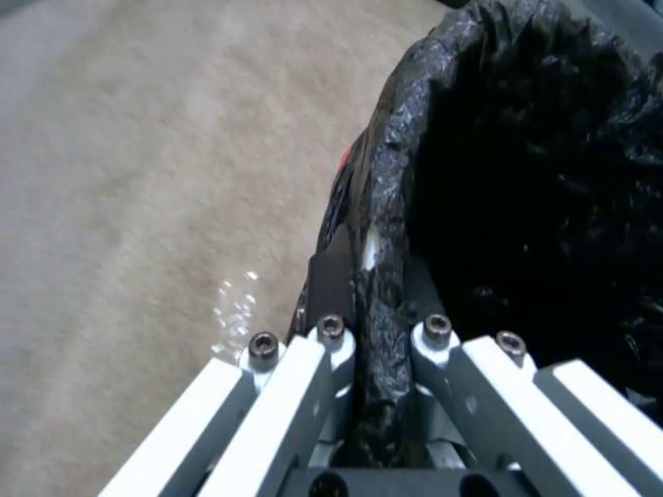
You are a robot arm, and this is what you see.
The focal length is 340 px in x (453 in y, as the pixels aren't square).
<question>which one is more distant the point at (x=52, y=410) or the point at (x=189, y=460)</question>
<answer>the point at (x=52, y=410)</answer>
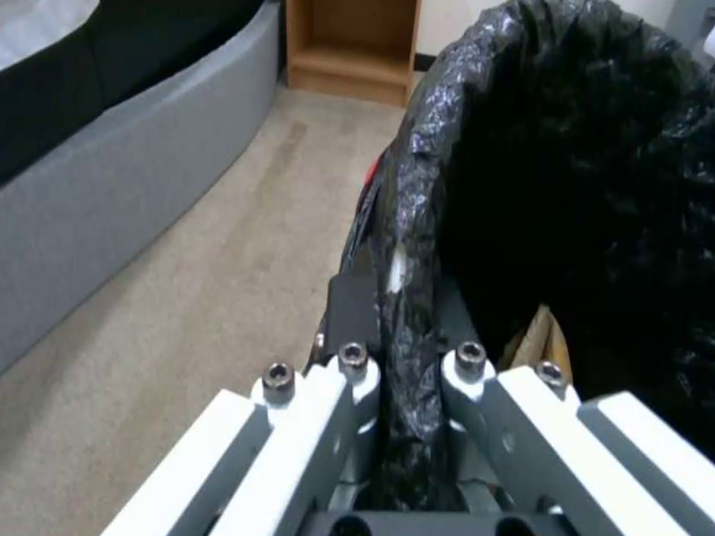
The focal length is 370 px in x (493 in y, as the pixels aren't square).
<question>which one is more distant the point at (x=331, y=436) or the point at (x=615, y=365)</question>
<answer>the point at (x=615, y=365)</answer>
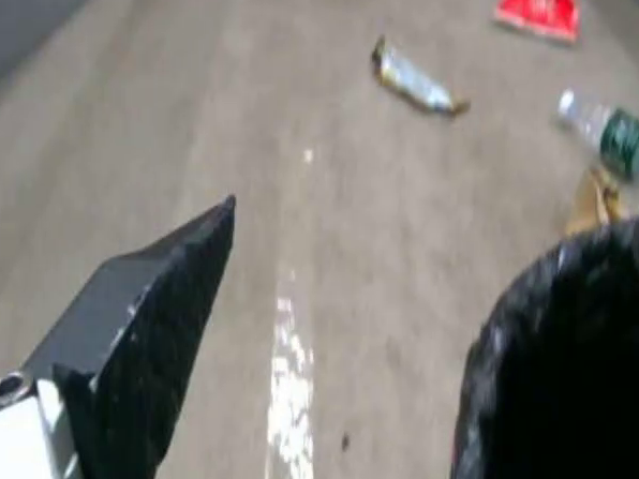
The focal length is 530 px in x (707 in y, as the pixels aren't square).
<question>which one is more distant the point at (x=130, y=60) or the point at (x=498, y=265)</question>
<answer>the point at (x=130, y=60)</answer>
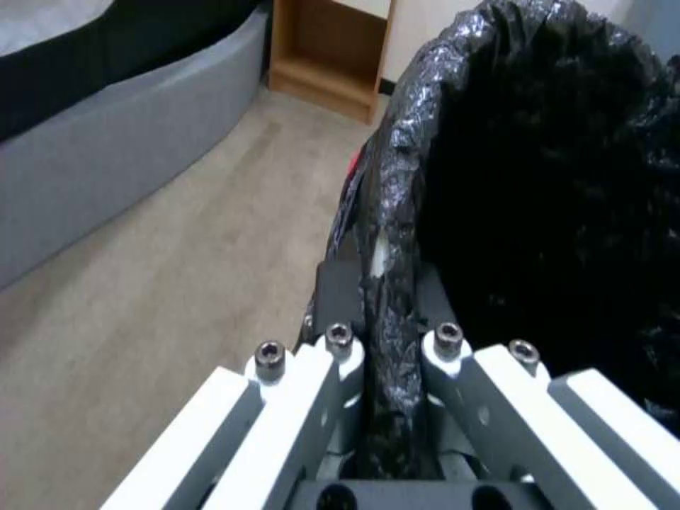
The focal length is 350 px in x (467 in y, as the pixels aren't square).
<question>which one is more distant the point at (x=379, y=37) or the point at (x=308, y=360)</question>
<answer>the point at (x=379, y=37)</answer>
